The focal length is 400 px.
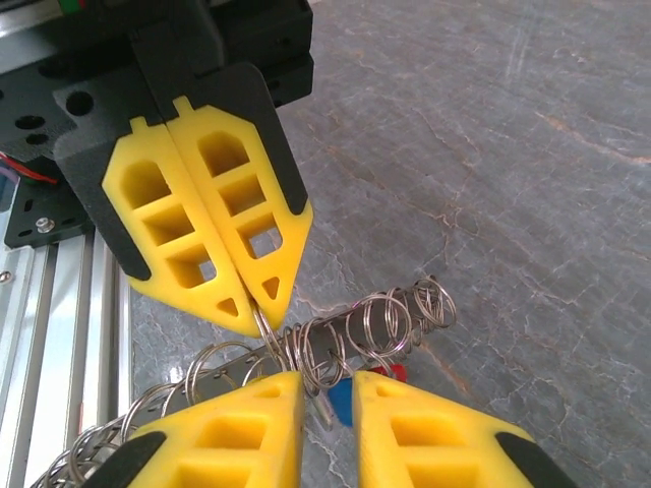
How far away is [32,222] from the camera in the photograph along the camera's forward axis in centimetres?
33.7

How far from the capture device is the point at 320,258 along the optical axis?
29.7 centimetres

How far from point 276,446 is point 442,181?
11.98 inches

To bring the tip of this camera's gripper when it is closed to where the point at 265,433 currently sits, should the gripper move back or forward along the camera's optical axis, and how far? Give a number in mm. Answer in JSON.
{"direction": "back", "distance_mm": 28}

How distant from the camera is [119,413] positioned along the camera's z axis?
243mm

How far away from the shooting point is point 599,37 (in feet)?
1.500

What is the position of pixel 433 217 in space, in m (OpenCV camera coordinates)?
(0.082, -0.019, 0.312)

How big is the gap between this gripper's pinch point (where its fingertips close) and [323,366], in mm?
38

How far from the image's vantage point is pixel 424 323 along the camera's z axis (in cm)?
15.1

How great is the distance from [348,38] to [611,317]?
1.415 ft

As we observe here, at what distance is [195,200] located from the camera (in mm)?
101

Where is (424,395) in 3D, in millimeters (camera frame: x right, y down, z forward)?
(19, 30, 77)

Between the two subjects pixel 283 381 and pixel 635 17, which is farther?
pixel 635 17

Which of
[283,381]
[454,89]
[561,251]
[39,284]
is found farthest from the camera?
[454,89]

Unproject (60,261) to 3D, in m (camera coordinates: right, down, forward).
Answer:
(-0.218, 0.017, 0.320)

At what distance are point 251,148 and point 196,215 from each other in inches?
0.87

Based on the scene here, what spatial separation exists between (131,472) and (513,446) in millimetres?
56

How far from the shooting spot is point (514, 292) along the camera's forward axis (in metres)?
0.266

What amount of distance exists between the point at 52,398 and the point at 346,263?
0.691ft

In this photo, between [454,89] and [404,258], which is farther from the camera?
[454,89]

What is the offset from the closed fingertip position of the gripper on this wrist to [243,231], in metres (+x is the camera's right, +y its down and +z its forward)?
(-0.024, -0.038, 0.017)

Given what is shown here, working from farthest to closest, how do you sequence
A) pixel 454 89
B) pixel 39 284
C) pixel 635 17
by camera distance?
pixel 635 17
pixel 454 89
pixel 39 284

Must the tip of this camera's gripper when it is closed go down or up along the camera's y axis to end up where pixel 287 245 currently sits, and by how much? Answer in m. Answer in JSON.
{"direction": "up", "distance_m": 0.034}

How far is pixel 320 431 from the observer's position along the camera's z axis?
0.224 m

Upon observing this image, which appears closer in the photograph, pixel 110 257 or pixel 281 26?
pixel 281 26

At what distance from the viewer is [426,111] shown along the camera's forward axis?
1.306ft

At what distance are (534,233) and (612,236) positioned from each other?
54 mm
